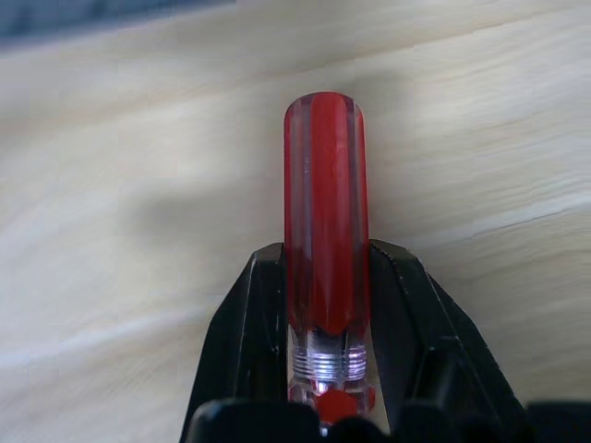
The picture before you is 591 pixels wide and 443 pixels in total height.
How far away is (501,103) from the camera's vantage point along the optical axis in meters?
0.12

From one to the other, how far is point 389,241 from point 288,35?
0.07 m

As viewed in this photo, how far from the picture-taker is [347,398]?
89 mm

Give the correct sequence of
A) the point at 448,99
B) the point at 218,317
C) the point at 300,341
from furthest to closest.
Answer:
the point at 448,99 → the point at 300,341 → the point at 218,317

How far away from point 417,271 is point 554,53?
0.319ft

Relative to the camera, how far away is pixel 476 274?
0.347 ft

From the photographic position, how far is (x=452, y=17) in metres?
0.12

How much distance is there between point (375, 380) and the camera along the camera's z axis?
0.317 feet

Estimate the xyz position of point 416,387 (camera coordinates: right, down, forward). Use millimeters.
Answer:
(22, 30, 66)

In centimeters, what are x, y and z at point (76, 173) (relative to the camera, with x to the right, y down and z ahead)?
(-7.0, -1.6, 11.6)

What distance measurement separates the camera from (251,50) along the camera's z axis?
119 millimetres

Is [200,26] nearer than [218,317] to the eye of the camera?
No

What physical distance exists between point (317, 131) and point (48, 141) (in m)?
0.09

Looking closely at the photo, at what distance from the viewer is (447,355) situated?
62 mm

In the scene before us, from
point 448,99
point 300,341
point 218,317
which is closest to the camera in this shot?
point 218,317

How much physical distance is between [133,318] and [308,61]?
9.8cm

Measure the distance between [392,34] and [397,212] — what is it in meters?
0.06

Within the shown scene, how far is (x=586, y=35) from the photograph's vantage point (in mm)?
118

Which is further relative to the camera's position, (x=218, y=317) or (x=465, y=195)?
(x=465, y=195)

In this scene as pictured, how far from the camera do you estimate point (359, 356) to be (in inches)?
3.58

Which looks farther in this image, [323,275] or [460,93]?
[460,93]

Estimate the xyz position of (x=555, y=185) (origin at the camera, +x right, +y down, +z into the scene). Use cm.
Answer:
(8.0, -1.2, 11.0)
